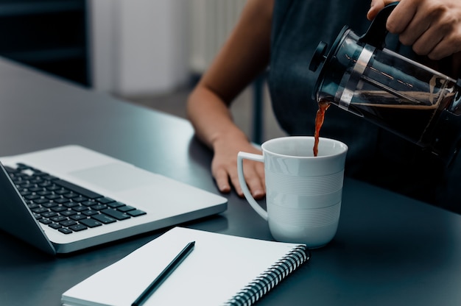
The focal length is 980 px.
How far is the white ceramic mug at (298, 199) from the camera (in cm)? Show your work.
Opposite edges: (310, 136), (310, 247)
Physical span ≈ 11.5 cm
Span in the image = 247 - 136 = 111 px
Distance = focal length · physical span / span in the image = 980 · 11.5 / 111 = 101.5 cm
